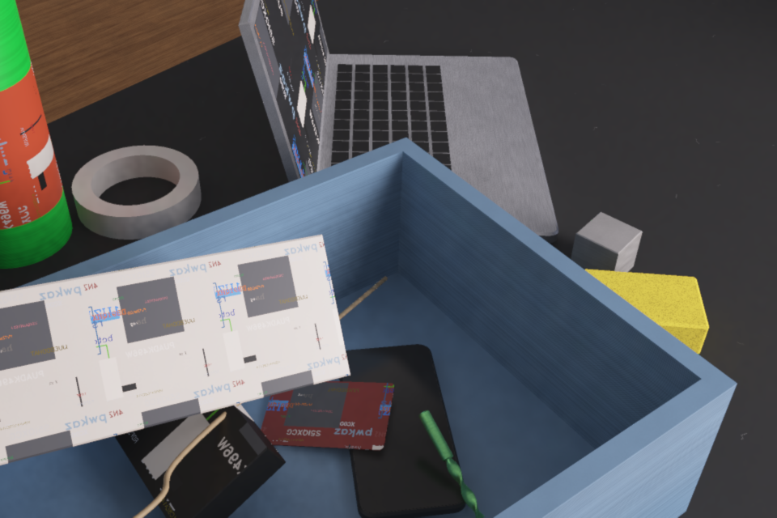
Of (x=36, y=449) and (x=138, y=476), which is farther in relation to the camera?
(x=138, y=476)

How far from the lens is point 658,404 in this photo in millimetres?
540

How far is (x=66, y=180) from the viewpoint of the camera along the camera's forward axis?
0.834 meters

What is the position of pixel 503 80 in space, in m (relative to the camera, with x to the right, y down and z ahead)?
(0.123, -0.190, 0.970)

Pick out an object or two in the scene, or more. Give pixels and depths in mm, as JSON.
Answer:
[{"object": "laptop", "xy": [395, 105], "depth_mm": 924}, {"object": "box", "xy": [206, 465], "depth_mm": 544}]

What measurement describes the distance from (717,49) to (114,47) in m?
1.905

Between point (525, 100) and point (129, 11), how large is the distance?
2.077m

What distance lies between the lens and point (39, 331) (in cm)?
35.8

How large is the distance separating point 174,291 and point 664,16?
91.4cm

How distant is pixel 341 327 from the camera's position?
0.693 metres

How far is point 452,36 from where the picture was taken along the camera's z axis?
107.1 centimetres

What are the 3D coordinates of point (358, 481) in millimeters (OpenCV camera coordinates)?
(-19, 141, 576)

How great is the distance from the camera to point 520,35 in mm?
1079

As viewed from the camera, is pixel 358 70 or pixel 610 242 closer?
pixel 610 242

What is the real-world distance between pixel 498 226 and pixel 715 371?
169mm

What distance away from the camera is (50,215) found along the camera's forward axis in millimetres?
736

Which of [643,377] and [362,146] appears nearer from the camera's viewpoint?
[643,377]

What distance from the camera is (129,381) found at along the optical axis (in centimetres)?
37.2
